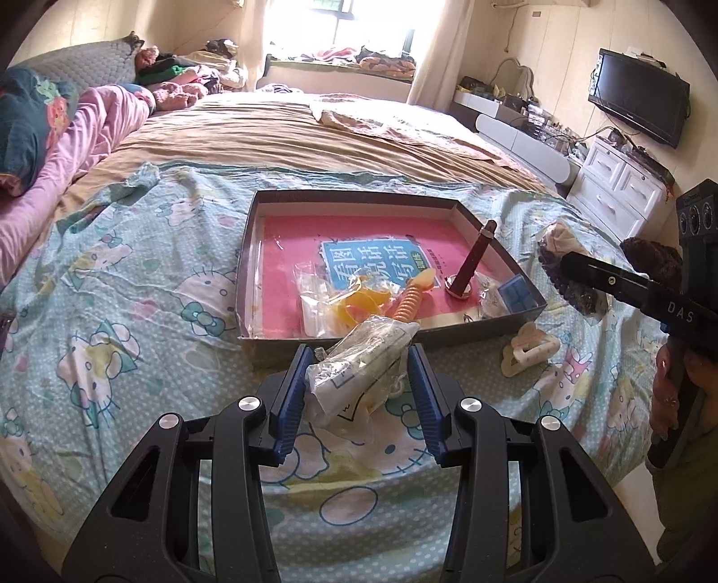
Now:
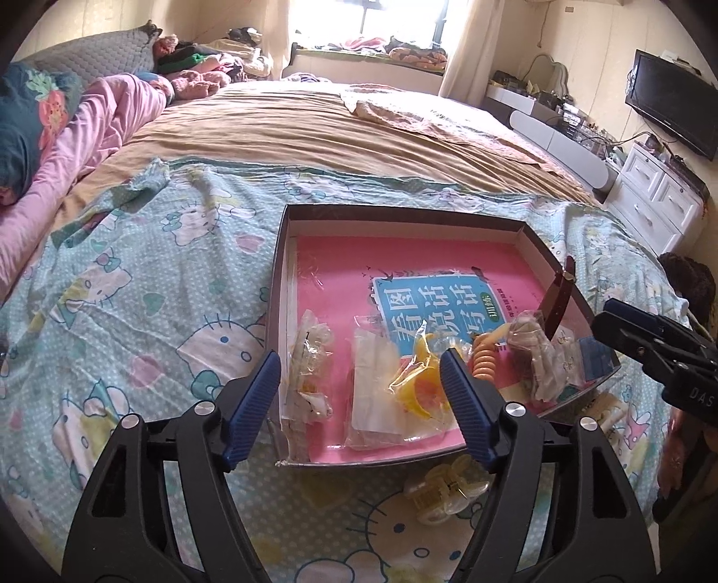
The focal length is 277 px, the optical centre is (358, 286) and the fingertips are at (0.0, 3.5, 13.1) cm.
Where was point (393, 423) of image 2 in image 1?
[333, 330]
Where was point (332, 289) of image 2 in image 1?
[289, 249]
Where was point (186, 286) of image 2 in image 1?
[179, 251]
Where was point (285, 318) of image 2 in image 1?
[253, 267]
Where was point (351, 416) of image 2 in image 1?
[303, 328]
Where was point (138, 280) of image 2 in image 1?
[138, 251]
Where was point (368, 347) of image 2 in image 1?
[311, 279]
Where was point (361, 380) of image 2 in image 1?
[305, 299]
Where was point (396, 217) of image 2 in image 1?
[344, 199]
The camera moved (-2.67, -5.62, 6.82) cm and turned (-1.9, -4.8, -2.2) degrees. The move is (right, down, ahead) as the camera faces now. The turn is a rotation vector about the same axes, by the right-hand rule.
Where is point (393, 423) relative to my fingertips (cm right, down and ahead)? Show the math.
Same point in image 1: (333, 330)
Lens distortion: too large to triangulate
Depth by eye ~ 14.8 cm
Right of the camera ~ 2.1 cm
Down from the camera ~ 8.1 cm
From the fingertips = (right, down, depth) - fingertips = (2.1, 8.1, 14.8) - (0.0, 3.5, 13.1) = (2.1, 4.6, 1.7) cm
If I closed now, would that point be between the fingertips? no
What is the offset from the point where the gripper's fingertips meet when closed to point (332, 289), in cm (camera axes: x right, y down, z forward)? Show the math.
Same point in image 1: (289, 249)
Lens distortion: small
Without the rotation = (289, 249) rotated by (1.9, 4.8, 2.2) degrees = (315, 238)
Parallax in y = 238 - 289 = -51 px
Pixels from centre = 238 - 286 = -48 px
Depth = (focal length * move down - pixels from centre * move ahead) / parallax = (277 * (-5.62) - (-48) * 6.82) / (-51) = (-1556.74 - (-327.36)) / (-51) = -1229.38 / (-51) = 24.1 cm
Right of the camera = (x - centre x) * depth / focal length = (332 - 358) * 24.1 / 277 = -2.3 cm
Down from the camera = (y - centre y) * depth / focal length = (289 - 286) * 24.1 / 277 = 0.3 cm
From the fingertips = (right, down, depth) - fingertips = (-2.3, 0.3, 24.1) - (0.0, 3.5, 13.1) = (-2.3, -3.2, 11.0) cm
If I closed now, would that point be between the fingertips? no
